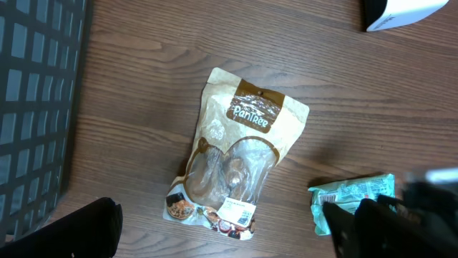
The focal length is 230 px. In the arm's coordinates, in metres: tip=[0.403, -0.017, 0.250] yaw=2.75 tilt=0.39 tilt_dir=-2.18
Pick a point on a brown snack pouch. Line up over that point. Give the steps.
Brown snack pouch: pixel (252, 118)
Going straight down, the gripper lands at: (214, 140)
Error right in the image ≈ 0.054 m
Error up in the image ≈ 0.031 m
Image right, in the arm's axes = (cos(yaw), sin(yaw)) = (cos(2.75), sin(2.75)) = (-0.924, 0.382)
Image up, in the arm's axes = (-sin(yaw), cos(yaw)) = (-0.382, -0.924)
Move = error right * image right + error up * image up = 0.054 * (-0.924, 0.382) + 0.031 * (-0.382, -0.924) = (-0.062, -0.008) m
New position = tip + move = (0.403, -0.017) + (-0.062, -0.008) = (0.341, -0.025) m
Length of the move = sqrt((-0.062)^2 + (-0.008)^2) = 0.063 m
Already lined up (within 0.02 m)? 0.063 >= 0.02, so no
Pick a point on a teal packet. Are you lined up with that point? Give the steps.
Teal packet: pixel (344, 193)
Going straight down, the gripper lands at: (214, 140)
Error right in the image ≈ 0.198 m
Error up in the image ≈ -0.081 m
Image right, in the arm's axes = (cos(yaw), sin(yaw)) = (cos(2.75), sin(2.75)) = (-0.924, 0.382)
Image up, in the arm's axes = (-sin(yaw), cos(yaw)) = (-0.382, -0.924)
Move = error right * image right + error up * image up = 0.198 * (-0.924, 0.382) + (-0.081) * (-0.382, -0.924) = (-0.152, 0.150) m
New position = tip + move = (0.403, -0.017) + (-0.152, 0.150) = (0.251, 0.133) m
Length of the move = sqrt((-0.152)^2 + 0.150^2) = 0.214 m
Lined up (within 0.02 m)? 0.214 >= 0.02, so no
